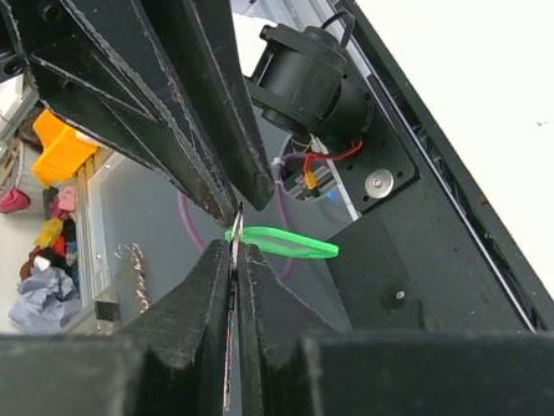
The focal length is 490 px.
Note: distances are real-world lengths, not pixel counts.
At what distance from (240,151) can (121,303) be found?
627 millimetres

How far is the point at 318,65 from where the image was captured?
15.91 inches

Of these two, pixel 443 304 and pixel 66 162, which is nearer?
pixel 443 304

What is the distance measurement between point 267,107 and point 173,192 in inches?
12.77

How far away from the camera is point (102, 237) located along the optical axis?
2.643ft

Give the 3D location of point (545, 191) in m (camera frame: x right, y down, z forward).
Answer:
(0.204, -0.013, 0.384)

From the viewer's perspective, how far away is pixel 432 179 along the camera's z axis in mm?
448

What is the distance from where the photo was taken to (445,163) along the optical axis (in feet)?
1.469

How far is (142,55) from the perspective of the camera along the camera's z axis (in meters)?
0.124

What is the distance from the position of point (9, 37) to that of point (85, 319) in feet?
2.142

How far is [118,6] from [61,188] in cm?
264.3

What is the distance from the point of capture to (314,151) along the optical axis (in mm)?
538

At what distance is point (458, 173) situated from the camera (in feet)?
1.435

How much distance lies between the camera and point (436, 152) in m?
0.455

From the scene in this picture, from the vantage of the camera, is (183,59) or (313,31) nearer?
(183,59)

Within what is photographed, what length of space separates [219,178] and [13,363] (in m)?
0.113

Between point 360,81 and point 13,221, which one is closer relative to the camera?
point 360,81

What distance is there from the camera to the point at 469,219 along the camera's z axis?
0.421m

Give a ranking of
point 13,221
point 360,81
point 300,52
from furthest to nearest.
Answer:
point 13,221, point 360,81, point 300,52

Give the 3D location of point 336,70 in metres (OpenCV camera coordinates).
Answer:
(0.050, -0.116, 0.415)

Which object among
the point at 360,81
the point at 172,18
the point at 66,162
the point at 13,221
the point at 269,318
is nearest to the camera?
the point at 269,318

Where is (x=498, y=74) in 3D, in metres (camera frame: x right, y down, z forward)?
(0.191, -0.116, 0.432)

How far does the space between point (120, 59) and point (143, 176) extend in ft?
2.202
